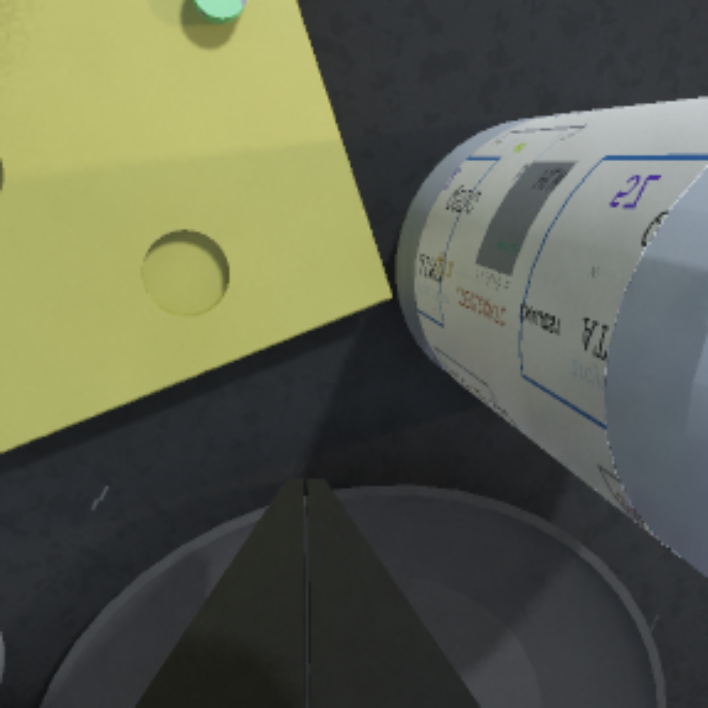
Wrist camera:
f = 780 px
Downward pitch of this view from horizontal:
71°
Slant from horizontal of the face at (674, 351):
90°
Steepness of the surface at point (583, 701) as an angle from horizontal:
20°
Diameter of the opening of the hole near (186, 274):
0.7 inches
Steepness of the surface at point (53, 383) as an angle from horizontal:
0°
